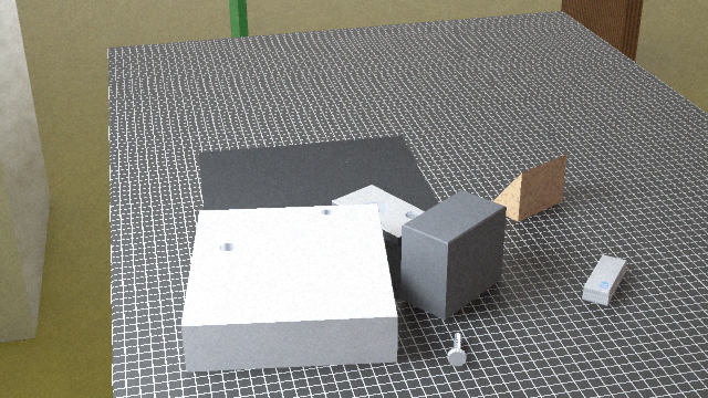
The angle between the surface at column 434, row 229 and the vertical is 89°.
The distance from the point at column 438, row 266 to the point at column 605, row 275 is 16 cm.
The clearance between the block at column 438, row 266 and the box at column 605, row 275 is 7 cm.
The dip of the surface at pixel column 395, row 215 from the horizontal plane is 0°.
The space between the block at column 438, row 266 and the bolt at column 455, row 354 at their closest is 3 cm.
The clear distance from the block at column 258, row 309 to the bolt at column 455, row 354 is 4 cm.
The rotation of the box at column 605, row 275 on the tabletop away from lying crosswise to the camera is 62°.
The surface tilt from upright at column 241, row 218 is 90°.
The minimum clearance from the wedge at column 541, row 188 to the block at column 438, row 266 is 10 cm.
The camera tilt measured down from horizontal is 28°.
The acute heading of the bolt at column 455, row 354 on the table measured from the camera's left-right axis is 83°.
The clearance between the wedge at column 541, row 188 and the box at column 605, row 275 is 11 cm.
